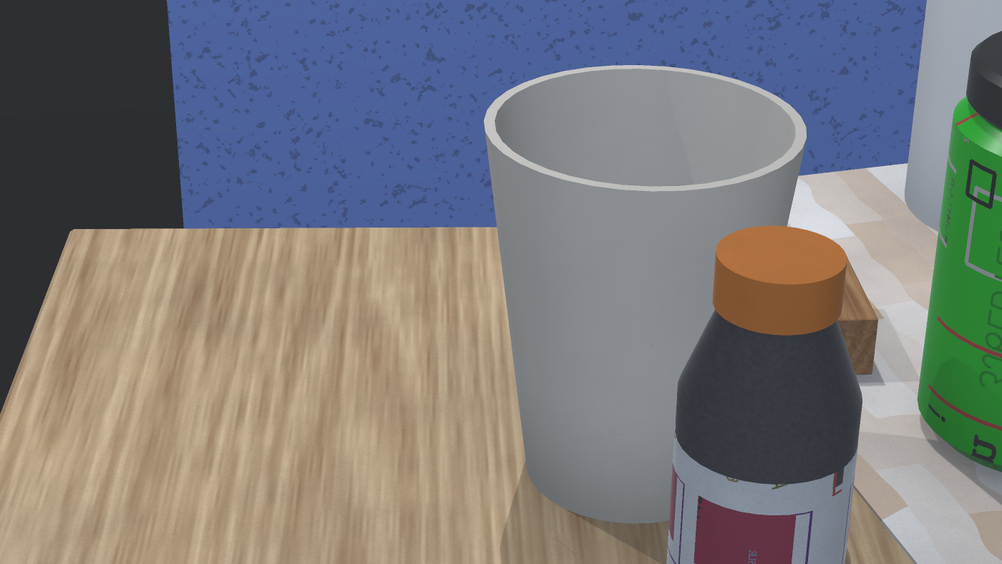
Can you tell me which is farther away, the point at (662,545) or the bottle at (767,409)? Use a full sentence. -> Of the point at (662,545) and the bottle at (767,409), the one sitting further away is the point at (662,545).
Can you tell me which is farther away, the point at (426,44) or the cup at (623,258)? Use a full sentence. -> Of the point at (426,44) and the cup at (623,258), the one sitting further away is the point at (426,44).
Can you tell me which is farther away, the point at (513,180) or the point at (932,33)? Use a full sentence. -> Of the point at (513,180) and the point at (932,33), the one sitting further away is the point at (932,33).
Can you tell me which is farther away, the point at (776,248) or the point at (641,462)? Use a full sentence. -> Of the point at (776,248) and the point at (641,462), the one sitting further away is the point at (641,462).
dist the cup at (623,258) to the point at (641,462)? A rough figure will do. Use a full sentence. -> A string stretched from the cup at (623,258) to the point at (641,462) would measure 7 cm.
